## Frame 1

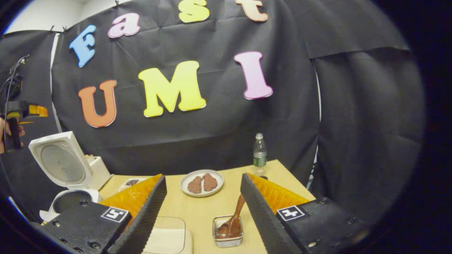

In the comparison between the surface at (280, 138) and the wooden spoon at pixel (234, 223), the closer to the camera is the wooden spoon at pixel (234, 223).
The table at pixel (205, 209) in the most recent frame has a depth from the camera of 475 millimetres.
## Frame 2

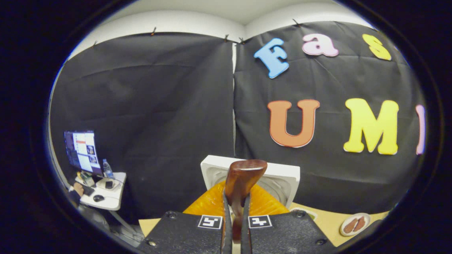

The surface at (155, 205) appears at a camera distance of 881 millimetres.
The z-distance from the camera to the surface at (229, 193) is 98 millimetres.
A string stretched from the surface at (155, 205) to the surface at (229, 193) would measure 1316 millimetres.
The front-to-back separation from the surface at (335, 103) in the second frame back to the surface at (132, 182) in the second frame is 316 millimetres.
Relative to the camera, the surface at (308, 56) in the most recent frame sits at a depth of 557 millimetres.
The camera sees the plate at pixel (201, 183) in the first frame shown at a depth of 636 millimetres.
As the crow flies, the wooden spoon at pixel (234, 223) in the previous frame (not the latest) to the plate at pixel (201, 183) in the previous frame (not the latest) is 353 millimetres.
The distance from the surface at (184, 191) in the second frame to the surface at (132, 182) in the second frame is 482 millimetres.
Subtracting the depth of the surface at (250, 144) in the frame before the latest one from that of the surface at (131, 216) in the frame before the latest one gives -792 millimetres.
